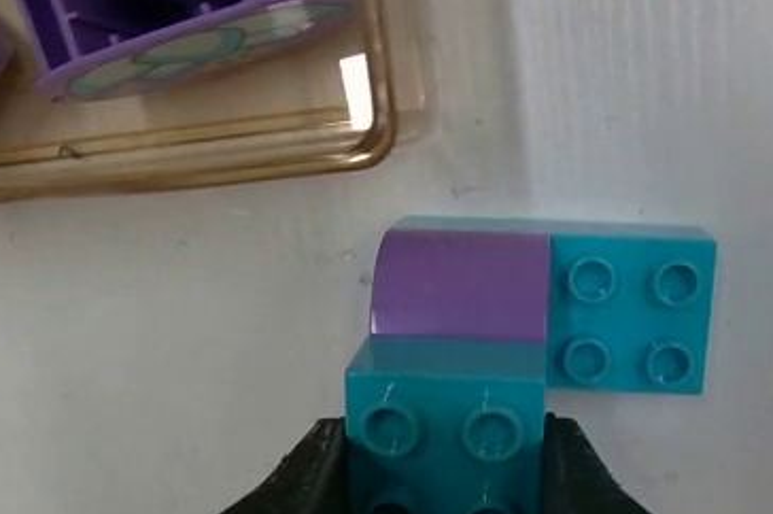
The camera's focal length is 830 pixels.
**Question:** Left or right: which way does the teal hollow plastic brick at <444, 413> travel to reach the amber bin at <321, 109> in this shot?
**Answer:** left

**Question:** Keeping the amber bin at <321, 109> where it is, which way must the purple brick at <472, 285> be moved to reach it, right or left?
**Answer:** left

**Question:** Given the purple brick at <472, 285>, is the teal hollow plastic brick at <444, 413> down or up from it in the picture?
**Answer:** down

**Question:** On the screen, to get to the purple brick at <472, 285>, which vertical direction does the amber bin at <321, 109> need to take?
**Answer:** down

